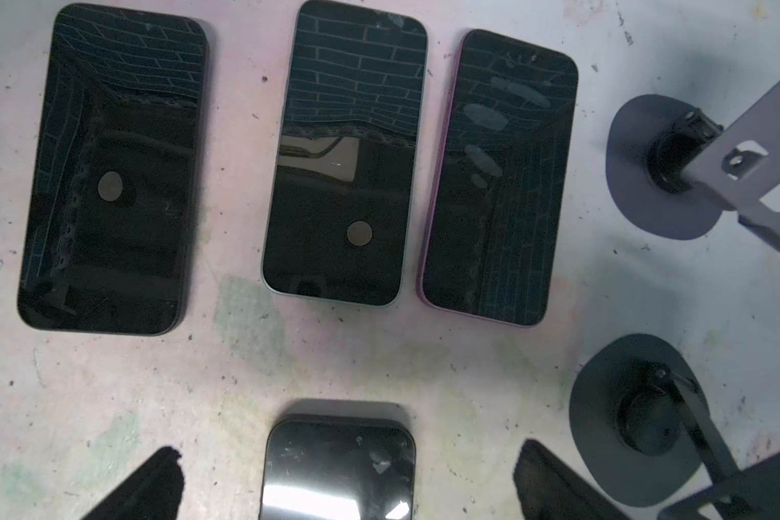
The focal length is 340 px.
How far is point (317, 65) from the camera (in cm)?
18.1
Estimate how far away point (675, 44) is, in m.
0.219
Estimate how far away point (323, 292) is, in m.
0.171
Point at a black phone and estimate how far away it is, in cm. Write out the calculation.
Location: (109, 228)
Edge pixels: (96, 332), (138, 11)
Size in the image = √((138 − 96)² + (332 − 11)²) = 324 px
Real size ≈ 14.9 cm
Depth = focal length × real size / size in the image = 340 × 14.9 / 324 = 15.6 cm
